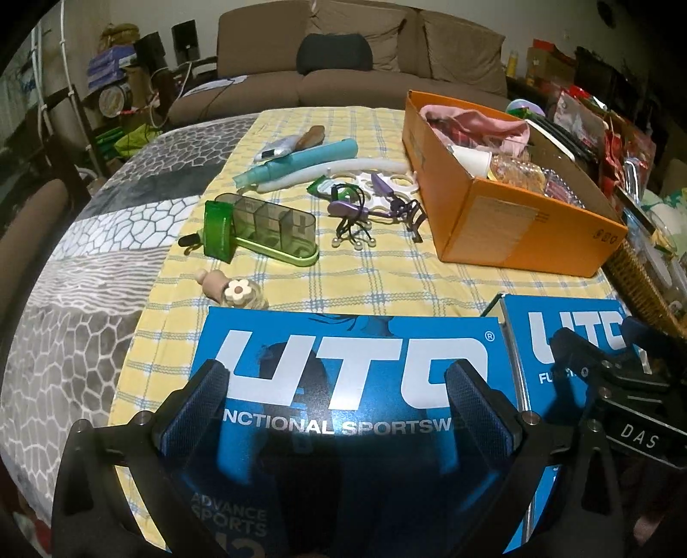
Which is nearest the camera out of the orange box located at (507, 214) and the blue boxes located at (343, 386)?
the blue boxes
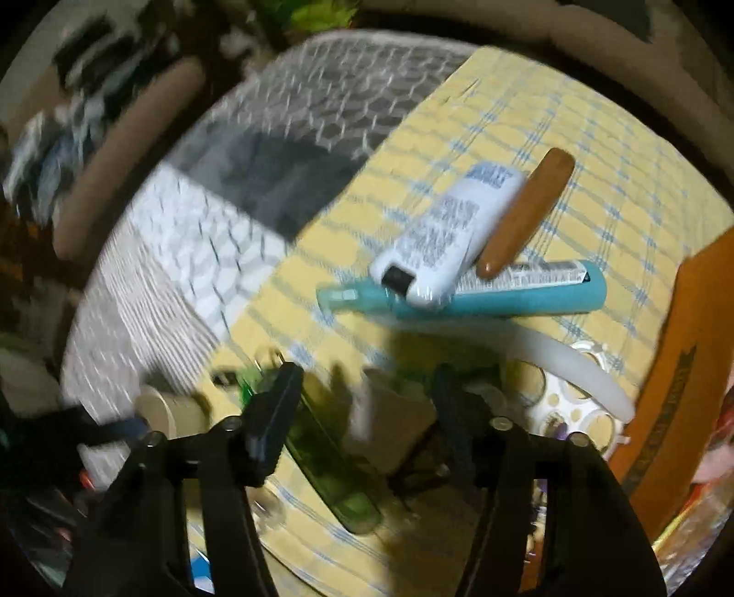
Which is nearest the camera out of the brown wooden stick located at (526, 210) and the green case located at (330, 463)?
the green case
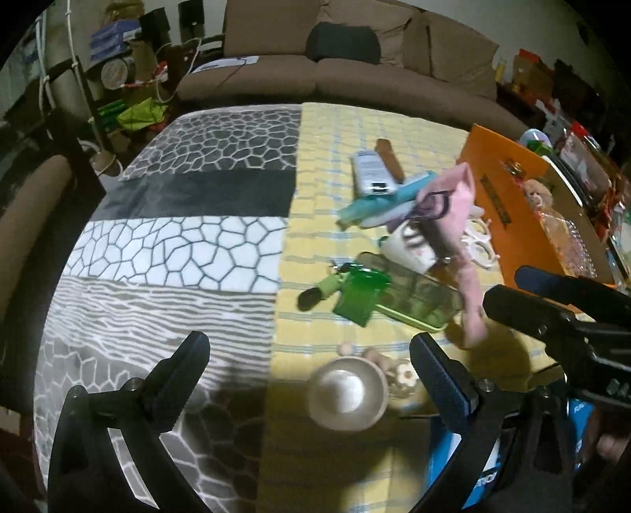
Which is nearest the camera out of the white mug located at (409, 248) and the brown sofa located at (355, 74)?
the white mug
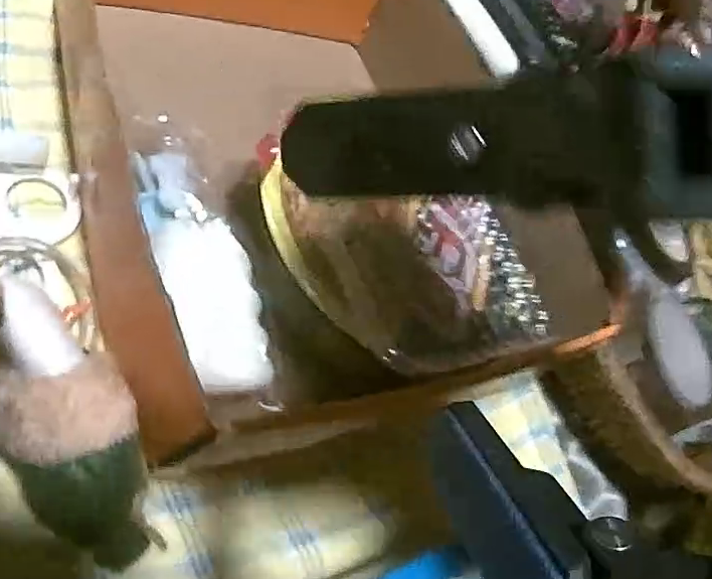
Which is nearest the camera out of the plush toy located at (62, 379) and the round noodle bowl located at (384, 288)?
the plush toy
